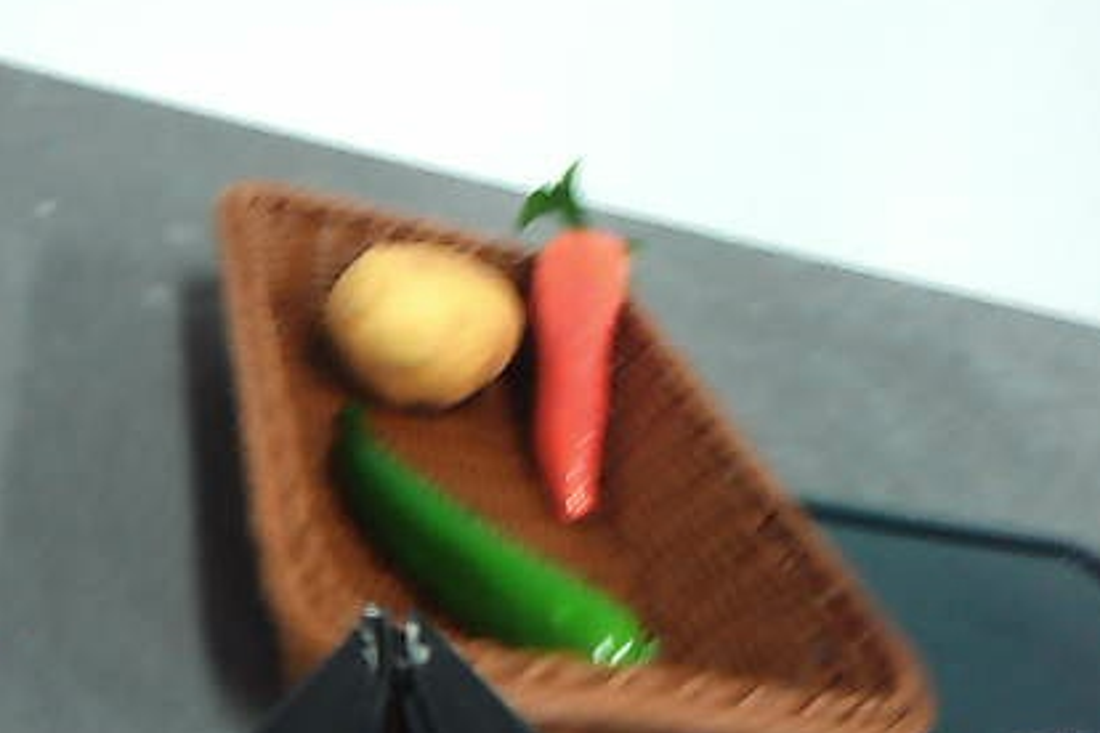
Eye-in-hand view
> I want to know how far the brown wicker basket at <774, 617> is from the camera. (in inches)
about 15.2in
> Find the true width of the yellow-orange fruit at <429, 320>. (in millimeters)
about 73mm
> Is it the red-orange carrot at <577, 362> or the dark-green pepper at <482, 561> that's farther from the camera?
the red-orange carrot
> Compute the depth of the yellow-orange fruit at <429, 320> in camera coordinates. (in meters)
about 0.453m
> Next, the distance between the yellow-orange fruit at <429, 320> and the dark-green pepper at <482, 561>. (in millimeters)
about 119mm
